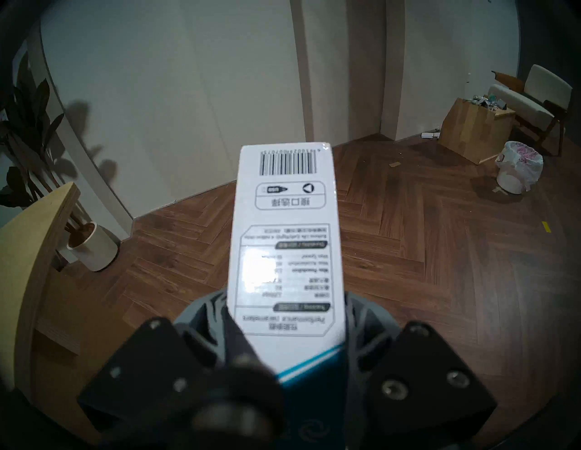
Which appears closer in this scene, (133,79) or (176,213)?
(133,79)

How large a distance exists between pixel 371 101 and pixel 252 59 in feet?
3.41

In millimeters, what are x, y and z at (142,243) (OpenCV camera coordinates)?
(-876, 110, 1267)

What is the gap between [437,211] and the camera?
1.11 meters

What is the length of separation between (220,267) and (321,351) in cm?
105.5

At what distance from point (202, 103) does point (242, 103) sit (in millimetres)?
273

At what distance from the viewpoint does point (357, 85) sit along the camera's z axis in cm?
150.4

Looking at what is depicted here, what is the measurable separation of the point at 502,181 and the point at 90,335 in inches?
74.61

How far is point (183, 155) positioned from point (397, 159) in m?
1.45

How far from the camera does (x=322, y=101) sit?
1493mm

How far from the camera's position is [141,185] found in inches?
53.57

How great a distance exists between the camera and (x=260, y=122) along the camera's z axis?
4.058 feet

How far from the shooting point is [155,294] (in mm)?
998

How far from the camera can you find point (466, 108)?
1.25 metres

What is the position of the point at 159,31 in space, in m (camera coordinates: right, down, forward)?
(-0.645, -0.981, 0.892)

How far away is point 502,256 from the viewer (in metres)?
0.85

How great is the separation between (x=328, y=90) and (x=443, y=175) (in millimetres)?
953

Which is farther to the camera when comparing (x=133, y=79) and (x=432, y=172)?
(x=432, y=172)

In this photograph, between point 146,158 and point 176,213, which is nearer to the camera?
point 146,158

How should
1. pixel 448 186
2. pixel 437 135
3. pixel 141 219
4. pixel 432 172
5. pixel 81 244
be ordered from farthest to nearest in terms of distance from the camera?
pixel 437 135
pixel 141 219
pixel 432 172
pixel 448 186
pixel 81 244

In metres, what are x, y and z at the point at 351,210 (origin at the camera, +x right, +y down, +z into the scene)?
(0.353, -0.082, 1.208)

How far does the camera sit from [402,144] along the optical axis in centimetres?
165.0

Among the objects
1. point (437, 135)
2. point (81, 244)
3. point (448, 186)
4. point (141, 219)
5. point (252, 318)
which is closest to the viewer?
point (252, 318)
